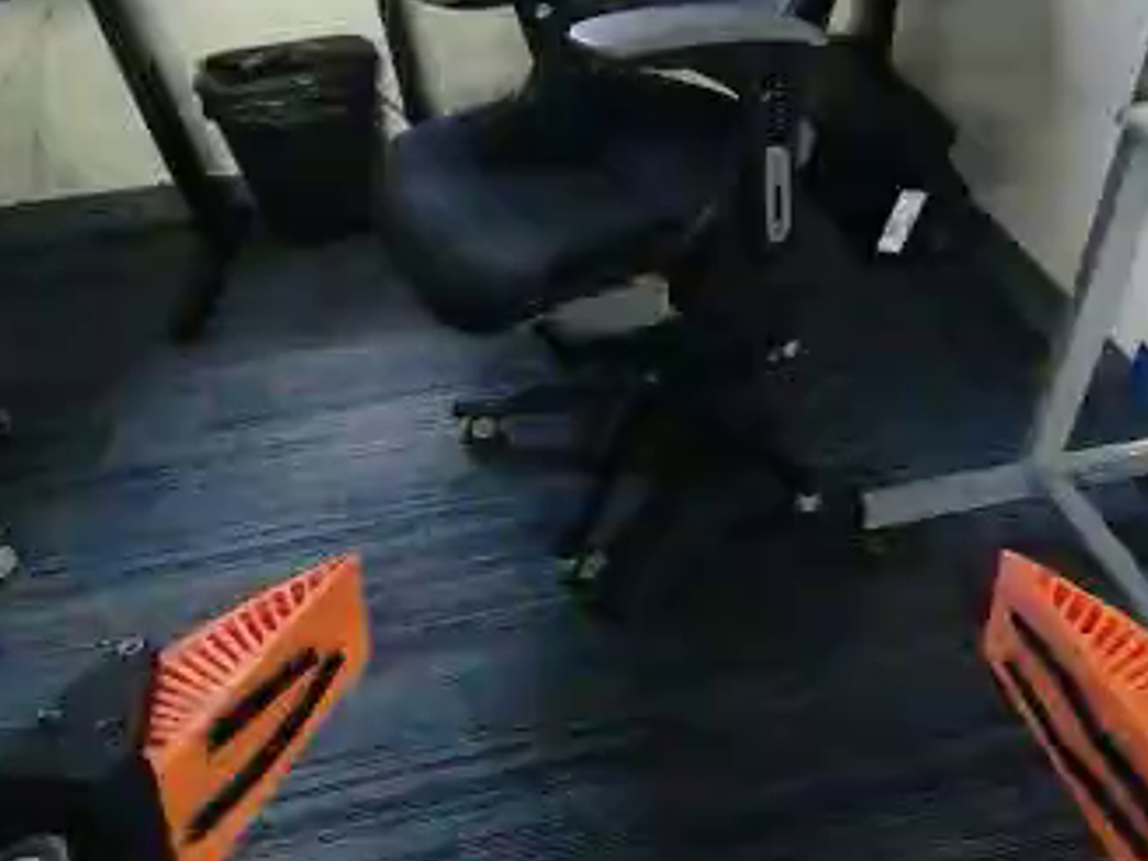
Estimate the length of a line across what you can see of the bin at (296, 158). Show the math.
True size ≈ 43.9 cm
Endpoints: (283, 44), (307, 242)
Size in the image = sqrt((307 - 283)^2 + (242 - 44)^2) = 199 px
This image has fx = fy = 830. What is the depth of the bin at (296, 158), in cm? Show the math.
Depth = focal length * true size / size in the image = 830 * 43.9 / 199 = 183.1 cm
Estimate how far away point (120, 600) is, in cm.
124.6
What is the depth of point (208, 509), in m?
1.377
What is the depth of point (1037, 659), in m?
0.159
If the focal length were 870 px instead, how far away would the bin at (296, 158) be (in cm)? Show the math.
Depth = focal length * true size / size in the image = 870 * 43.9 / 199 = 191.9 cm
